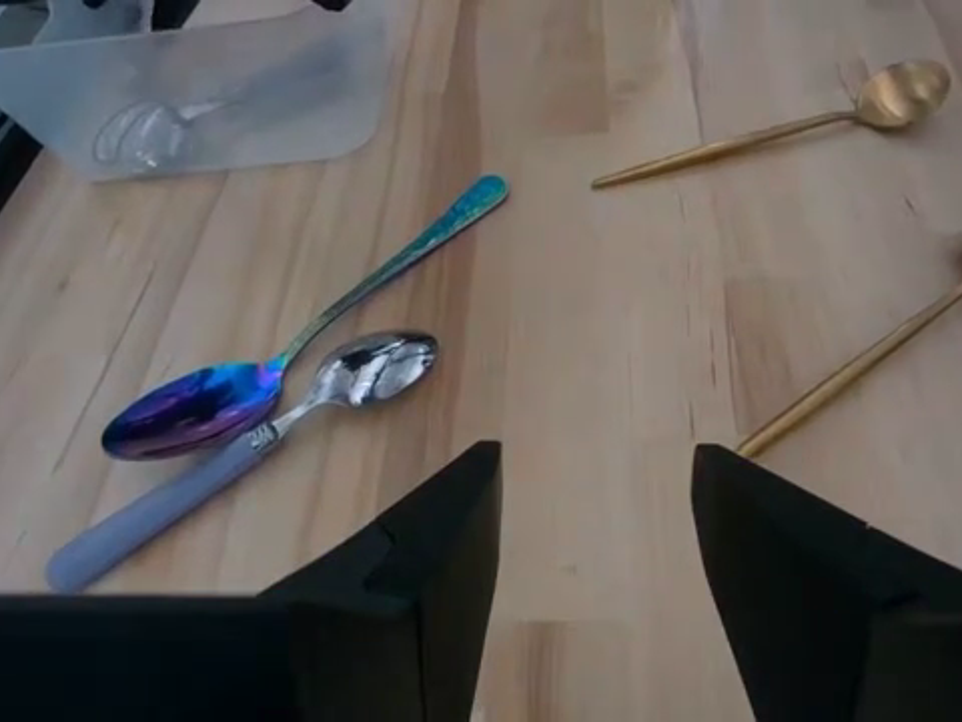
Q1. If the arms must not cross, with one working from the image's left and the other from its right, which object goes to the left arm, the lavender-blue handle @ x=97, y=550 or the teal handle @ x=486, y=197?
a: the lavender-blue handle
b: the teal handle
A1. a

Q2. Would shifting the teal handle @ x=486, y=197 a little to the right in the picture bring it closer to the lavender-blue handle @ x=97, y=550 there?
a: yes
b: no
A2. b

